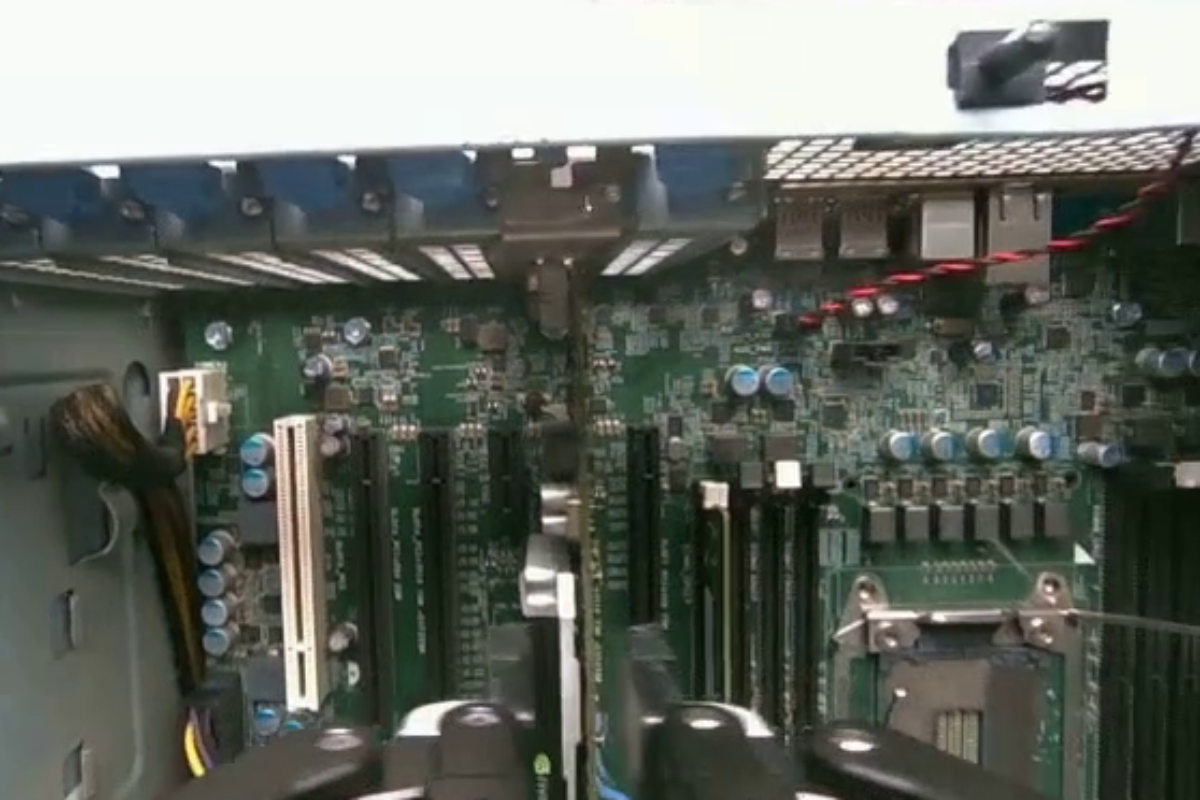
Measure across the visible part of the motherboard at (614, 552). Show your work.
Physical span ≈ 27.4 cm
Edges: (204, 615), (1105, 477)
Span in the image = √((1105 - 204)² + (615 - 477)²) = 912 px
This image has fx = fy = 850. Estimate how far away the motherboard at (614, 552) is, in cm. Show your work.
Distance = focal length · physical span / span in the image = 850 · 27.4 / 912 = 25.5 cm
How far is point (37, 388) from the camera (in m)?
0.189
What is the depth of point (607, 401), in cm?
25.3
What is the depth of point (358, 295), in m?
0.252
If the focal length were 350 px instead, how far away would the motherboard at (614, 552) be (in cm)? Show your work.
Distance = focal length · physical span / span in the image = 350 · 27.4 / 912 = 10.5 cm
